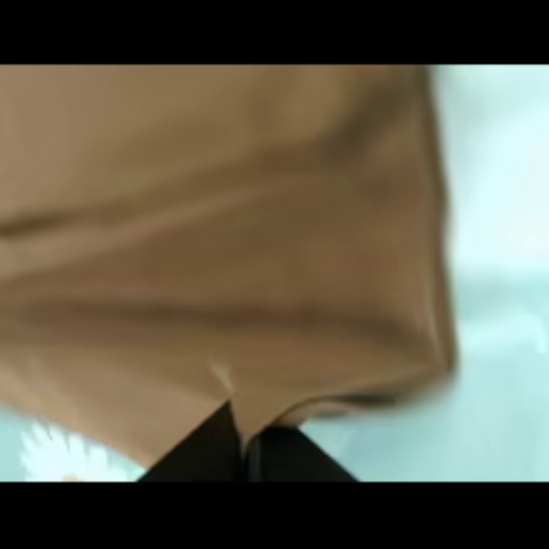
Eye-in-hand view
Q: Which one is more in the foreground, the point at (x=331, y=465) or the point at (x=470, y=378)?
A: the point at (x=331, y=465)
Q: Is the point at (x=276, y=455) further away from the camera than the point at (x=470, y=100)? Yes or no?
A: no
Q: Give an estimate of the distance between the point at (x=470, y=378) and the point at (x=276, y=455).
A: 10.3 cm
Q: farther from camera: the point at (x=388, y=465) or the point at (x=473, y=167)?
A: the point at (x=388, y=465)
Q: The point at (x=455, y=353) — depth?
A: 21.6 cm
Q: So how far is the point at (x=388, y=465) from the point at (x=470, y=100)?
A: 15.0 cm
